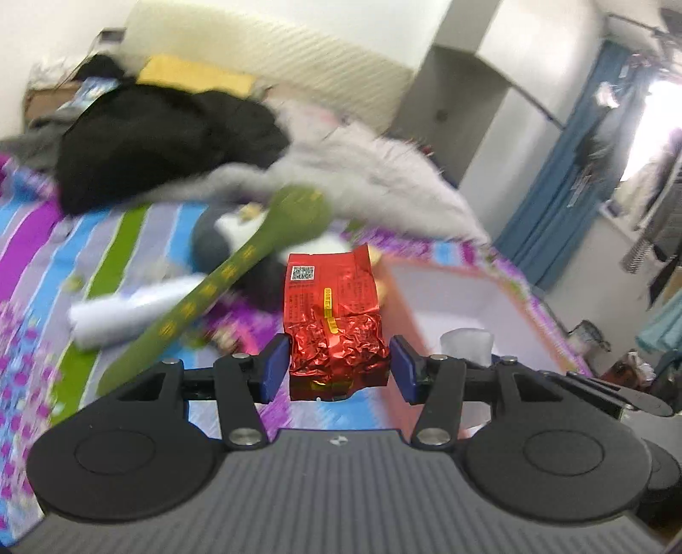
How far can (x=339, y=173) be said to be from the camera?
2.738 ft

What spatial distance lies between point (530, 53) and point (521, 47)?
9.1cm

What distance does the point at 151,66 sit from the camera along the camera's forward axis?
1.232 m

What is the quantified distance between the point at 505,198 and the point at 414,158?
1.227 meters

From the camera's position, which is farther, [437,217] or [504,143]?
[504,143]

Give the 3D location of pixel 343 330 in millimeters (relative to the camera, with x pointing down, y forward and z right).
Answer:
(31, 158, 2)

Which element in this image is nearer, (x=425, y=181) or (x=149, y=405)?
(x=149, y=405)

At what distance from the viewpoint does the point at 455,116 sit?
2.031 m

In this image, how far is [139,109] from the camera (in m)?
0.510

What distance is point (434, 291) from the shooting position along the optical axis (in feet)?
1.997

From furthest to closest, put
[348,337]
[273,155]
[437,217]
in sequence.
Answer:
[437,217]
[273,155]
[348,337]

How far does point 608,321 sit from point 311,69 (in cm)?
265.7

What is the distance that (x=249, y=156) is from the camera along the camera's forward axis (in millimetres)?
674

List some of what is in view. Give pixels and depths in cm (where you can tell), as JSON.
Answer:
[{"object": "blue curtain", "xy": [554, 188], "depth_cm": 204.1}, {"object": "grey fur blanket", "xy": [375, 171], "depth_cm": 108.3}, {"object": "red foil packet", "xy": [335, 324], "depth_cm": 16.1}, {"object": "striped bedspread", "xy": [39, 273]}, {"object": "long green plush hammer", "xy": [239, 273], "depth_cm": 41.4}, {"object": "white tube", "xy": [128, 309], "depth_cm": 33.6}]

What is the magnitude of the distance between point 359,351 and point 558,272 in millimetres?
2573

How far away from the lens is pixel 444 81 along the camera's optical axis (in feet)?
6.266

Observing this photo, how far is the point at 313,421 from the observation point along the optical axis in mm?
367

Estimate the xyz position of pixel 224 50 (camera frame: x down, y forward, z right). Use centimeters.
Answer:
(-125.0, 143.4, -66.1)
